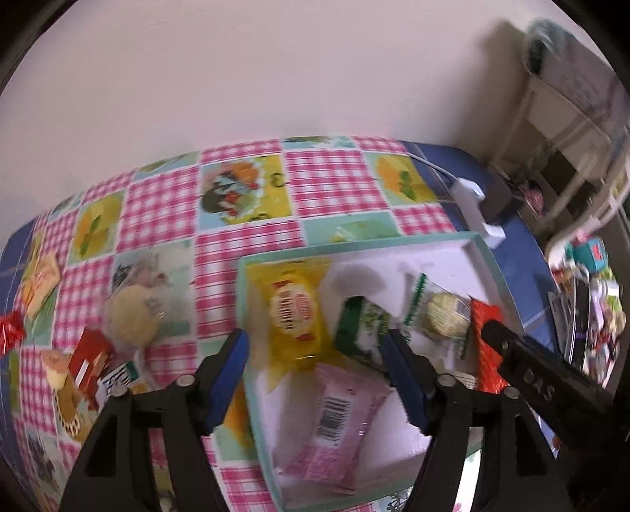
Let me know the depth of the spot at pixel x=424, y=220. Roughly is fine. 302 millimeters.
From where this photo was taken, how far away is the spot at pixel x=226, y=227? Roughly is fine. 269 millimeters.
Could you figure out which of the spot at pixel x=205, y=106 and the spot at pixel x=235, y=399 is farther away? The spot at pixel x=205, y=106.
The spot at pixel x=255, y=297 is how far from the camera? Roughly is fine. 208 millimeters.
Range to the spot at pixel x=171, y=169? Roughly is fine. 299 millimeters.
